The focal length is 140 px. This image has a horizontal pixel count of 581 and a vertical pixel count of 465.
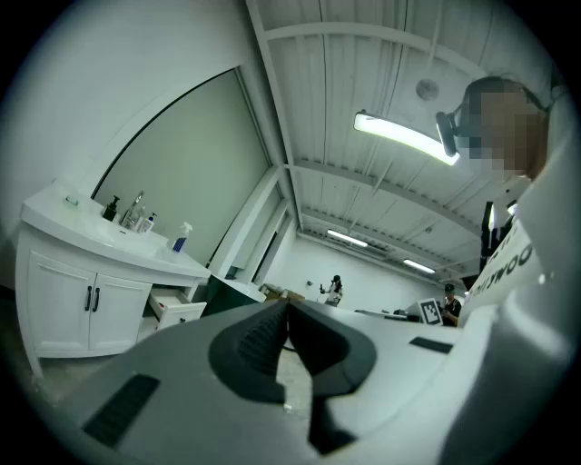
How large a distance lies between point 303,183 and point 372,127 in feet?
5.98

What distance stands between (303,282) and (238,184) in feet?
11.49

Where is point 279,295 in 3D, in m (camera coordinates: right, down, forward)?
(-0.241, 1.443, 2.998)

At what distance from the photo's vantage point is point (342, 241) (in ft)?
13.67

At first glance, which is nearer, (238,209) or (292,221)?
(238,209)

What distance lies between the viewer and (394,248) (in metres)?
3.26

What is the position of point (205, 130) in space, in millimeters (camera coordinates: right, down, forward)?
(-787, -968, 985)

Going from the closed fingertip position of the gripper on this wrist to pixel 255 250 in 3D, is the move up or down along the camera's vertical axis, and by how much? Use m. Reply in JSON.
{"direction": "down", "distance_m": 0.289}

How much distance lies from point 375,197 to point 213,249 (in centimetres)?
276.0

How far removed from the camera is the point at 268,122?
143.9 centimetres

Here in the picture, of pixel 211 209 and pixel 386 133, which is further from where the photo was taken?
pixel 211 209

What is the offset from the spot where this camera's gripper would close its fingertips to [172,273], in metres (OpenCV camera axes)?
(-0.650, 0.168, 0.487)

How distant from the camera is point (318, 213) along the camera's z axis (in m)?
3.49

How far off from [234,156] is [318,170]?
4.147ft

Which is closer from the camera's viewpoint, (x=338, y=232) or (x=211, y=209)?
(x=211, y=209)

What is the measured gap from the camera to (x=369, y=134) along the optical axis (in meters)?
1.33

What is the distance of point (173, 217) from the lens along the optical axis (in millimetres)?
1061

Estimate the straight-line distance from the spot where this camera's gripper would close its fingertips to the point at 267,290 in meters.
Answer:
3.26

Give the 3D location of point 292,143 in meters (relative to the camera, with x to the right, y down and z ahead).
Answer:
(0.049, -1.392, 1.910)

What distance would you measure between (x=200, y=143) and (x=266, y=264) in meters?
2.80

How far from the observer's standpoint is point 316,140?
174.2cm

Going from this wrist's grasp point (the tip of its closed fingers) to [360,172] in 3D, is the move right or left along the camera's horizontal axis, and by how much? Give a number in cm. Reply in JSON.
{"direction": "right", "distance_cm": 110.9}

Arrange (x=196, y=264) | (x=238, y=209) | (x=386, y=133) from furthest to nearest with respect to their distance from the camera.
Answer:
(x=238, y=209) → (x=386, y=133) → (x=196, y=264)

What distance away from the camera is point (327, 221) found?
133.39 inches

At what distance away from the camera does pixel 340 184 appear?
233.8cm

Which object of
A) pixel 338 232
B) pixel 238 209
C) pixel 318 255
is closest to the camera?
pixel 238 209

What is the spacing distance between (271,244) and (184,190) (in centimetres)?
253.7
